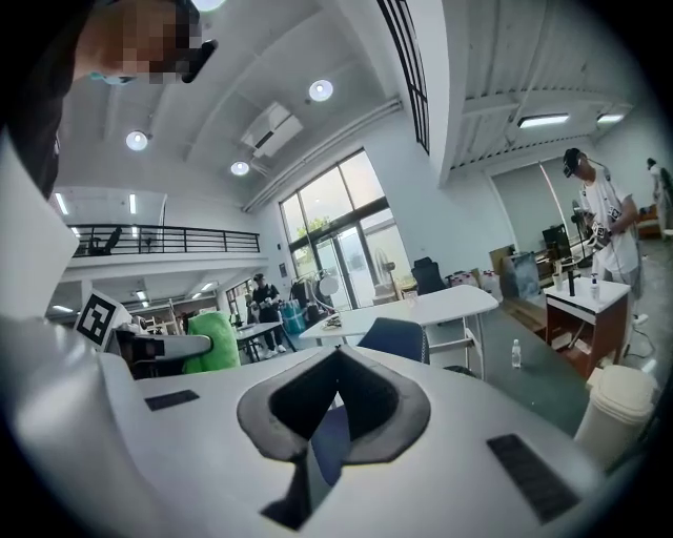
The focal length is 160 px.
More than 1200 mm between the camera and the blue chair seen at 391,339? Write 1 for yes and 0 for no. 0
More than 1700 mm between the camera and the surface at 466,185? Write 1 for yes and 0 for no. 1
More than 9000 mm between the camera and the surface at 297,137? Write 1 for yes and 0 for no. 0
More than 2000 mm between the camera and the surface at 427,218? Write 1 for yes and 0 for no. 1
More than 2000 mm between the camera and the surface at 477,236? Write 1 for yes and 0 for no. 1
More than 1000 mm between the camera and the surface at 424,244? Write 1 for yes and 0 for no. 1
